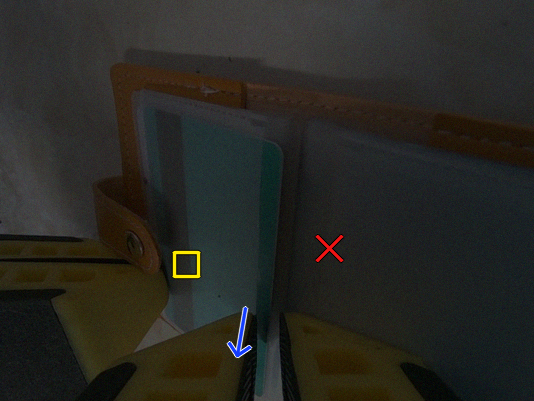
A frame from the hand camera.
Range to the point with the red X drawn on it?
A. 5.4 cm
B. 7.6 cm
B.
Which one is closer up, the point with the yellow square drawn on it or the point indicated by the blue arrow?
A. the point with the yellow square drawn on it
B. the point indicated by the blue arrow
B.
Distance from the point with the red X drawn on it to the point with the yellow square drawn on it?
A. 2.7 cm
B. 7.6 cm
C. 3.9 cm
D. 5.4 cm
D.
